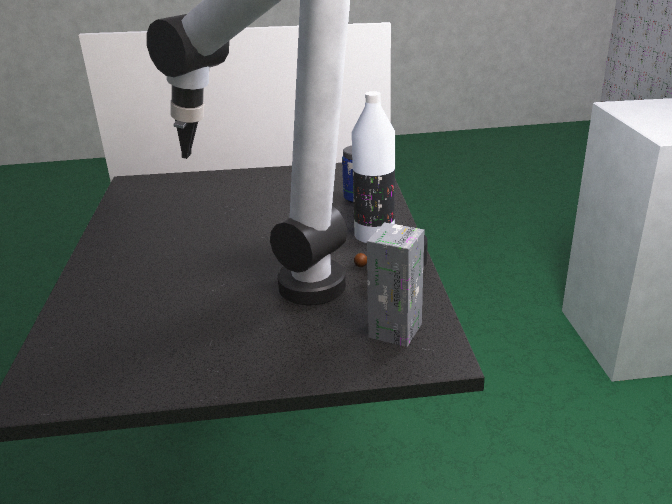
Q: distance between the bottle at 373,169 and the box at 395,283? 0.36 m.
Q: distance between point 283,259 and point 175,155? 0.73 m.
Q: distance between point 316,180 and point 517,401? 1.41 m.
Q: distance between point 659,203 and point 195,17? 1.48 m.
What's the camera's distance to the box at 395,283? 1.03 m.
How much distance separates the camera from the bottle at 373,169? 1.32 m.
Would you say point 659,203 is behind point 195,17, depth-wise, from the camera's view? Yep.
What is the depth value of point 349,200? 1.59 m.
